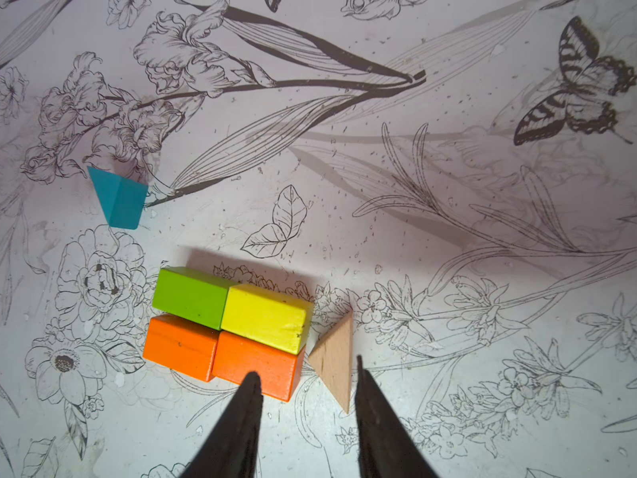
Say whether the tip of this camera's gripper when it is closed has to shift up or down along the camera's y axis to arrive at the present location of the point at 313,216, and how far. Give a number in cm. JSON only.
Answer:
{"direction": "up", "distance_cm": 6.7}

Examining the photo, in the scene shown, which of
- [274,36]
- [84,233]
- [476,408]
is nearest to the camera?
[476,408]

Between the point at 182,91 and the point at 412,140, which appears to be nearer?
the point at 412,140

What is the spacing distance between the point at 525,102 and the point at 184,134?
0.909ft

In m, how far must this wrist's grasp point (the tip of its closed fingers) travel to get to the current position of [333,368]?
0.089

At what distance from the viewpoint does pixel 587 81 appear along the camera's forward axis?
0.191 m

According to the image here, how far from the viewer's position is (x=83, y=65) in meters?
0.272

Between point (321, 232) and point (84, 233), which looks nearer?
point (321, 232)

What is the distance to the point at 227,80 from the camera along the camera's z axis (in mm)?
240

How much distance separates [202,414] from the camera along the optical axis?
223 mm

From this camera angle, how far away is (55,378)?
25.2 cm

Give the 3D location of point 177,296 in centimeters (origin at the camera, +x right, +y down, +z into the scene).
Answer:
(-10.8, 4.1, 20.1)

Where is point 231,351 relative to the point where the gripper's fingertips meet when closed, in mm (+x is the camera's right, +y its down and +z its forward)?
(-59, 26, 95)

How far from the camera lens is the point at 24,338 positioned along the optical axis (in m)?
0.262

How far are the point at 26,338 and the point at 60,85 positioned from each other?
25.2 centimetres

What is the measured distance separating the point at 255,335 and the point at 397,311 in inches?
4.10

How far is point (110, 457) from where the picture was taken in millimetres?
236

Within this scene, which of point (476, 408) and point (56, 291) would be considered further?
point (56, 291)

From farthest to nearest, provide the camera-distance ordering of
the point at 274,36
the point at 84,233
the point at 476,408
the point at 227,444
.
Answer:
1. the point at 84,233
2. the point at 274,36
3. the point at 476,408
4. the point at 227,444

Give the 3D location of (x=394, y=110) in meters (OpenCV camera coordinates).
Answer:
(0.059, -0.094, 0.213)

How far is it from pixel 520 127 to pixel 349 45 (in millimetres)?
142

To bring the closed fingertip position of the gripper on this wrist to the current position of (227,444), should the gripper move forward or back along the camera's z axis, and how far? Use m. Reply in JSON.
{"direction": "back", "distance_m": 0.032}

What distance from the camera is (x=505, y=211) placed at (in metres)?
0.195

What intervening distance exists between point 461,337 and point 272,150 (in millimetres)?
196

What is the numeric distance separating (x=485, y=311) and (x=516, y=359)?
3.3cm

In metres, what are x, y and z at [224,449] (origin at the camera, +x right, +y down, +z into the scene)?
(-0.022, 0.046, 0.063)

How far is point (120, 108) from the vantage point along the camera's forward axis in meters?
0.260
